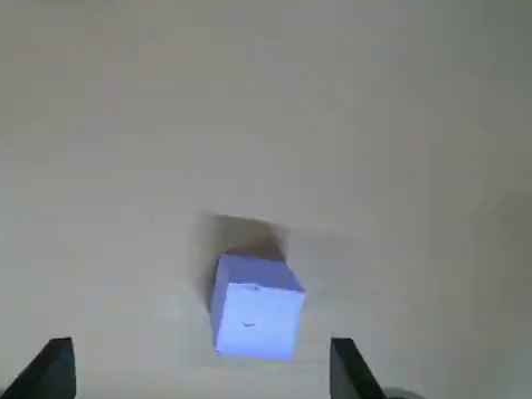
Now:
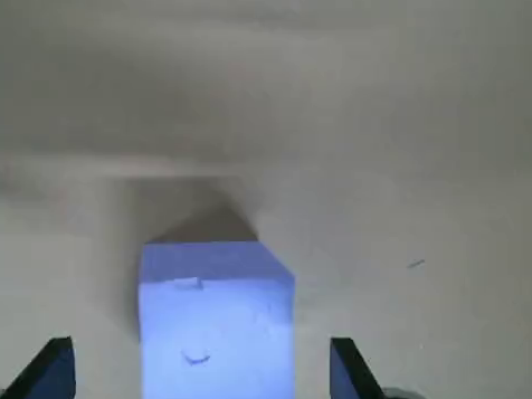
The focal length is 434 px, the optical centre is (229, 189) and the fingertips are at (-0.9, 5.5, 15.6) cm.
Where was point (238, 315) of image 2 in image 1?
[275, 307]
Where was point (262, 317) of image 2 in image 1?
[287, 311]
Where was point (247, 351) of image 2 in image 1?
[277, 325]
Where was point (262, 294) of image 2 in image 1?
[286, 297]
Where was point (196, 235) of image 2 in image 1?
[251, 252]
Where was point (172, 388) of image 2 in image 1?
[237, 336]
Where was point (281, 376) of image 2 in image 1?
[293, 339]
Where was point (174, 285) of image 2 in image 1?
[244, 286]
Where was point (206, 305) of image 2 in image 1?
[260, 299]
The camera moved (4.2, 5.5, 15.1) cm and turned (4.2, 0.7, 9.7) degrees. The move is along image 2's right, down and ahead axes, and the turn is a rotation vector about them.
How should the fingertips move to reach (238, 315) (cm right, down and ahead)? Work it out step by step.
In image 1: (275, 307)
Lens distortion: small
With the camera's turn undone = (275, 307) rotated by (-4.2, -0.7, -9.7) degrees = (293, 332)
Disparity in x = 293 − 238 = 55 px
Pixels from centre = 293 − 229 = 64 px
Depth = (focal length × move right − pixels from centre × move ahead) ÷ disparity = (434 × 4.2 − 64 × 15.1) ÷ 55 = (1822.8 − 966.4) ÷ 55 = 856.4 ÷ 55 = 15.6 cm
Right of the camera = (x − centre x) × depth ÷ focal length = (238 − 229) × 15.6 ÷ 434 = 0.3 cm
Down from the camera = (y − centre y) × depth ÷ focal length = (315 − 189) × 15.6 ÷ 434 = 4.5 cm
From the fingertips = (right, down, depth) − fingertips = (0.3, 4.5, 15.6) − (-0.9, 5.5, 15.6) = (1.2, -1.0, 0.0) cm
Between the fingers? yes
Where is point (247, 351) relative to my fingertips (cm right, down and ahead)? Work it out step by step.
In image 1: (277, 325)
Lens distortion: small
With the camera's turn undone = (277, 325) rotated by (-4.2, -0.7, -9.7) degrees = (298, 350)
Disparity in x = 298 − 247 = 51 px
Pixels from centre = 298 − 229 = 69 px
Depth = (focal length × move right − pixels from centre × move ahead) ÷ disparity = (434 × 4.2 − 69 × 15.1) ÷ 51 = (1822.8 − 1041.9) ÷ 51 = 780.9 ÷ 51 = 15.3 cm
Right of the camera = (x − centre x) × depth ÷ focal length = (247 − 229) × 15.3 ÷ 434 = 0.6 cm
Down from the camera = (y − centre y) × depth ÷ focal length = (351 − 189) × 15.3 ÷ 434 = 5.7 cm
From the fingertips = (right, down, depth) − fingertips = (0.6, 5.7, 15.3) − (-0.9, 5.5, 15.6) = (1.5, 0.2, -0.3) cm
Between the fingers? yes
